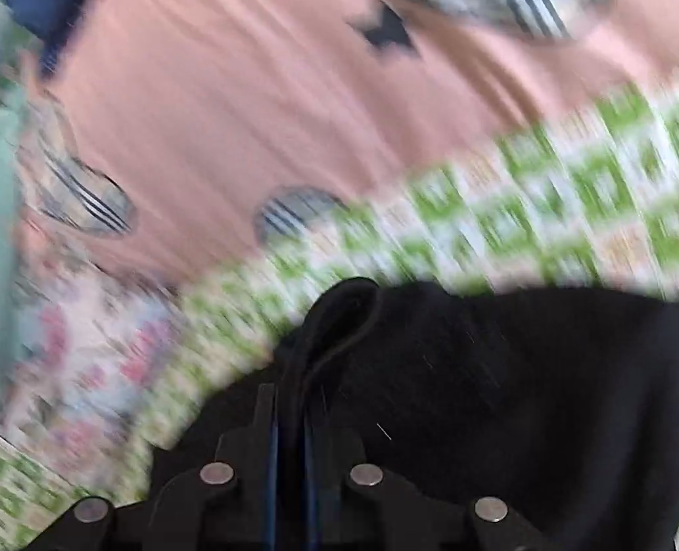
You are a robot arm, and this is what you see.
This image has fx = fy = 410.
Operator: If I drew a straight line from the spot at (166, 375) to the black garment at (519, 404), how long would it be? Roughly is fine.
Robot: Close to 18 inches.
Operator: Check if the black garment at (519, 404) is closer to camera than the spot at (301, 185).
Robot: yes
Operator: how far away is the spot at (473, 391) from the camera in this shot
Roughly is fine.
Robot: The spot at (473, 391) sits about 9 inches away.
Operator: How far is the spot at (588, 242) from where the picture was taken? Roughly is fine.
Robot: 9 inches or so.
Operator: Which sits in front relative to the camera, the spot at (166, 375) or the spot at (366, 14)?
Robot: It's the spot at (366, 14).
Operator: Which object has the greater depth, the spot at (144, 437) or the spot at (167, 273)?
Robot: The spot at (167, 273) is further away.
